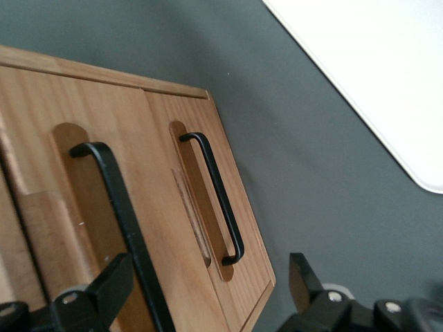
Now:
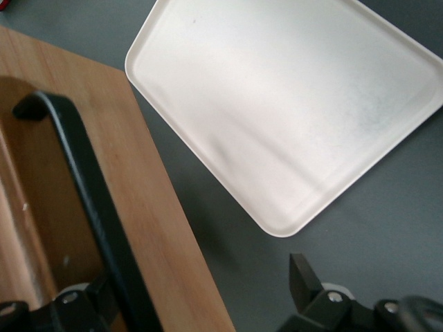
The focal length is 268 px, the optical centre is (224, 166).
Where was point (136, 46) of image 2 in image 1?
out of view
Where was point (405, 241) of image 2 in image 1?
out of view
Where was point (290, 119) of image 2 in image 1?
out of view
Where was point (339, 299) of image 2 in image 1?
on the gripper
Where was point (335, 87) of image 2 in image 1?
out of view
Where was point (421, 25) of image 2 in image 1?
out of view
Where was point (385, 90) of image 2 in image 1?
out of view
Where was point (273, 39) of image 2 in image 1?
out of view
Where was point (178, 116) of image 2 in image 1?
[326, 46]
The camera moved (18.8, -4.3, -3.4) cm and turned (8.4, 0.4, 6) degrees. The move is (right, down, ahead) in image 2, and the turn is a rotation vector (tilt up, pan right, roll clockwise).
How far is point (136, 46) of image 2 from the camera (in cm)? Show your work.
Match in image 1: out of view, so can't triangulate
Depth by eye ≈ 42.3 cm
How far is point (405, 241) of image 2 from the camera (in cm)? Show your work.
Match in image 1: out of view, so can't triangulate
Depth by eye ≈ 29.4 cm
